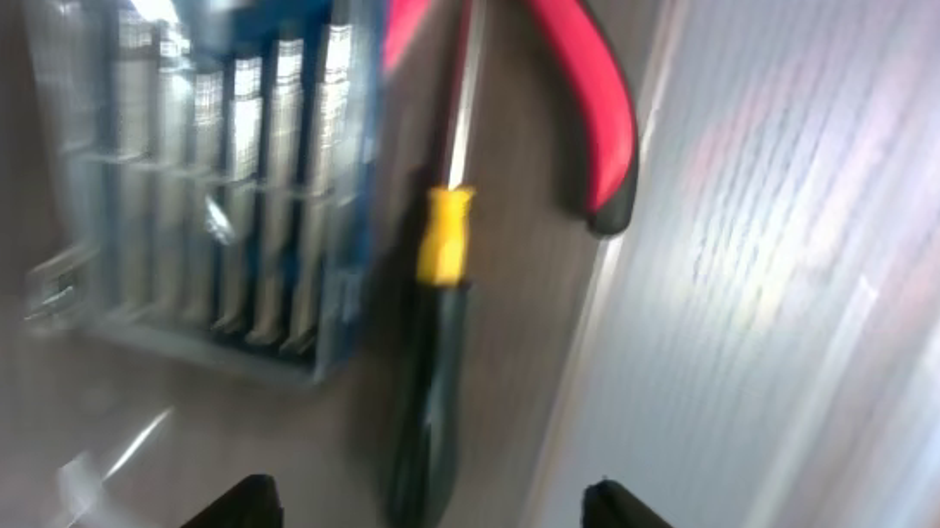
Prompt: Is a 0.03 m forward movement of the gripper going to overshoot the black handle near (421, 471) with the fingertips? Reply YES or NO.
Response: NO.

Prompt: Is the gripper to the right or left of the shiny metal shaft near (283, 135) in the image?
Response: right

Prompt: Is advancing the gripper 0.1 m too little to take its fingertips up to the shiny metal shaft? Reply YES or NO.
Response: NO.

